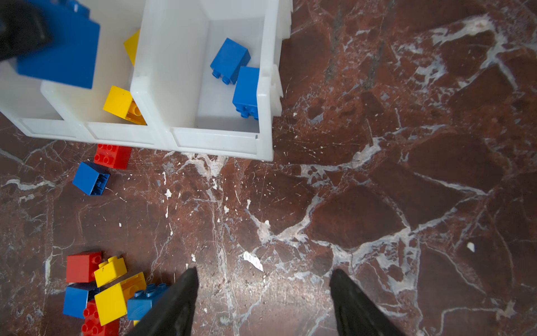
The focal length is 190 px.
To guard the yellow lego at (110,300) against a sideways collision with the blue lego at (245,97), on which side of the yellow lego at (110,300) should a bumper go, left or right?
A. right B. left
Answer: A
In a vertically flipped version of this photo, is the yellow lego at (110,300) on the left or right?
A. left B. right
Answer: A
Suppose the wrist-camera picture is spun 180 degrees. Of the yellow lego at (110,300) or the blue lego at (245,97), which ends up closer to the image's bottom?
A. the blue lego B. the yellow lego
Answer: A
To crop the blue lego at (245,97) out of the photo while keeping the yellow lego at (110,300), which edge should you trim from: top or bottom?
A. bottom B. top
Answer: B
